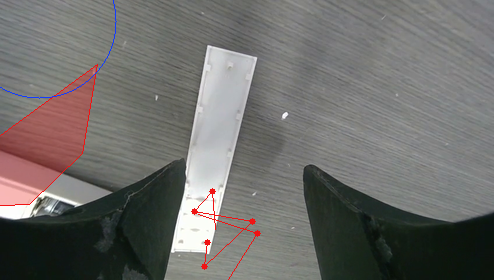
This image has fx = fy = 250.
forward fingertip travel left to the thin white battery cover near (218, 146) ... 2.1 cm
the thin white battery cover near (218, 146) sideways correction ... 1.6 cm to the left
